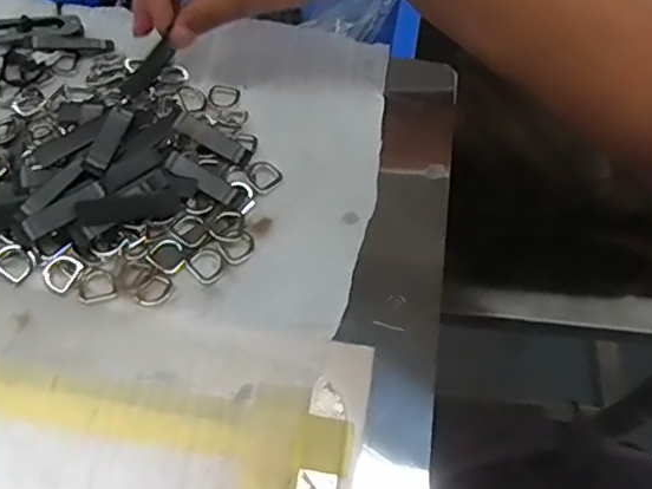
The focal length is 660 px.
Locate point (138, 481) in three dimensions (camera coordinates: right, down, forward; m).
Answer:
(-0.080, 0.102, 0.282)

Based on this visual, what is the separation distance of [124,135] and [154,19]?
6.8 cm

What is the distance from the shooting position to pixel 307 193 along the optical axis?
362 mm

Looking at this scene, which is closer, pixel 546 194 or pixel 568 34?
pixel 568 34

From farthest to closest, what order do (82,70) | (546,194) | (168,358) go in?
1. (546,194)
2. (82,70)
3. (168,358)

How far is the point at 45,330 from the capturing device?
1.021 ft

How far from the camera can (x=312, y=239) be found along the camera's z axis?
34.9 cm

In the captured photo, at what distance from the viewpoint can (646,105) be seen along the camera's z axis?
346 mm

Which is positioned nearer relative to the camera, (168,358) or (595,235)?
(168,358)

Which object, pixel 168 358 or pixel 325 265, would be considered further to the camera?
pixel 325 265

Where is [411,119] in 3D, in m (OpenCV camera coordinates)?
(0.066, -0.096, 0.512)

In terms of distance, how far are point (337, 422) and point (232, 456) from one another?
4.9 cm

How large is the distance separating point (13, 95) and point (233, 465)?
24.9cm

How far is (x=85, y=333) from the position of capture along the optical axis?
1.026 feet

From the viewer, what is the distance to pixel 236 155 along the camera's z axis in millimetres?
365

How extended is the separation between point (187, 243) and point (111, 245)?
38 mm

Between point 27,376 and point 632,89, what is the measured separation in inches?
12.92

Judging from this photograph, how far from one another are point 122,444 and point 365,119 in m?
0.22

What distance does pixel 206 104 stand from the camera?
0.39 metres

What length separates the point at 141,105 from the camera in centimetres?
37.3

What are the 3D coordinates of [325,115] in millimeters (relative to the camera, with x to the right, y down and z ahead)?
(0, -75, 385)

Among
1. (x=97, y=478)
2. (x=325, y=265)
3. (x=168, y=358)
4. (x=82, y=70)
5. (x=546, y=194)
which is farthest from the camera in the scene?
(x=546, y=194)

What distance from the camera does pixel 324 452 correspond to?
0.29 m
